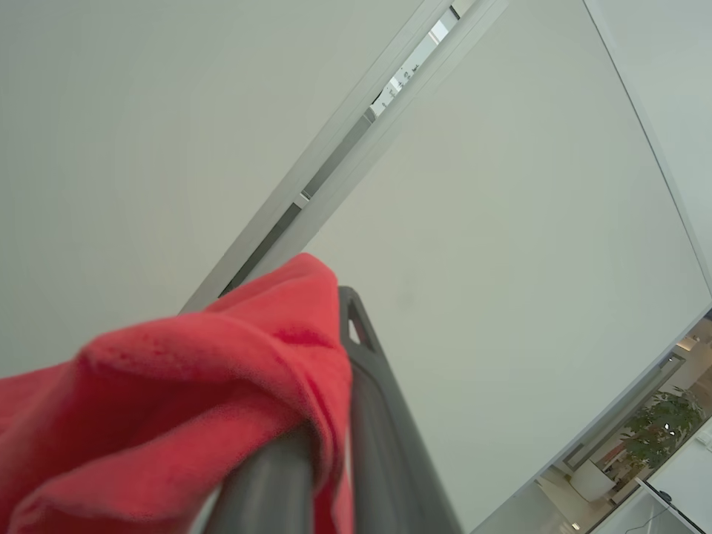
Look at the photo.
how far away is the spot at pixel (559, 316) from the spot at pixel (58, 280)
A. 1.835 metres
B. 3.627 metres
C. 7.170 metres
D. 0.928 metres
D

what is distance of the spot at pixel (494, 314) to the camera
A. 1.752 metres
B. 0.757 metres
C. 1.152 metres
B

Please report the distance between the lens and the spot at pixel (601, 21).
A. 0.590 metres
B. 1.171 metres
C. 2.324 metres
A

